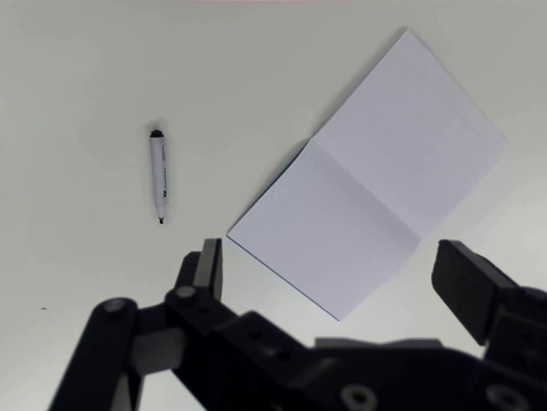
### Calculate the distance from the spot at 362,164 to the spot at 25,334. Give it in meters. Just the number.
0.522

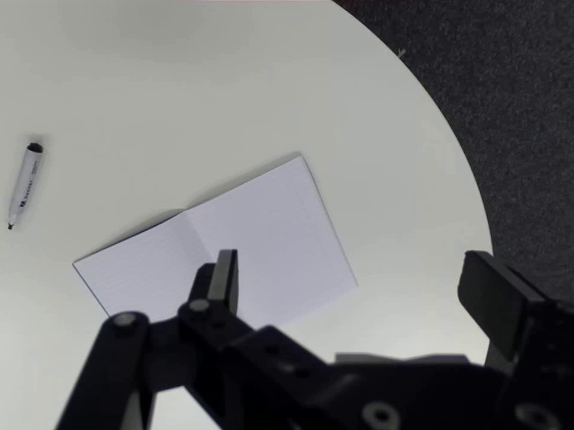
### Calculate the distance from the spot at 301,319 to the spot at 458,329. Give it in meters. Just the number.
0.267

